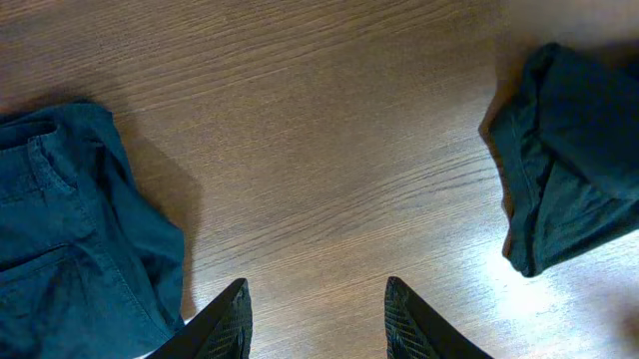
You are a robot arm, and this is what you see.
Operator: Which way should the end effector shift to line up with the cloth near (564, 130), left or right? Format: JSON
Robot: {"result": "right"}
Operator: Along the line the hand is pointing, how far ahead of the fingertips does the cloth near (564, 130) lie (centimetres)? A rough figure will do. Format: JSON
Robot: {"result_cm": 23}
